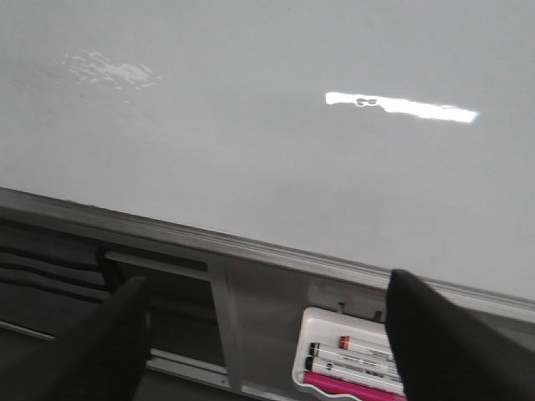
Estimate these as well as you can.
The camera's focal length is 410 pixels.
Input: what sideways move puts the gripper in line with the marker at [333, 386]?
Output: Around 0.064 m right.
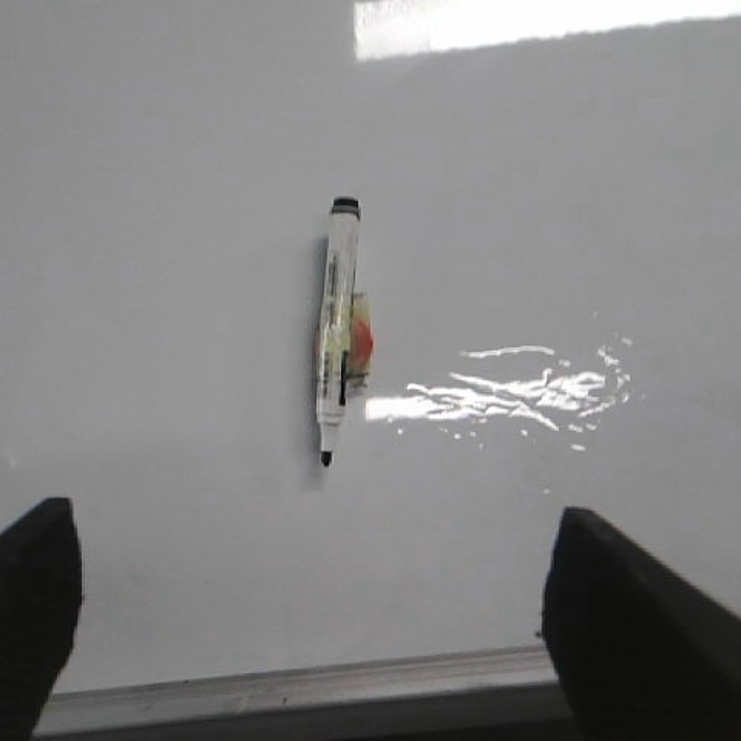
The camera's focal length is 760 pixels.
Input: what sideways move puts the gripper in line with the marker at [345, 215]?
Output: Around 0.018 m right.
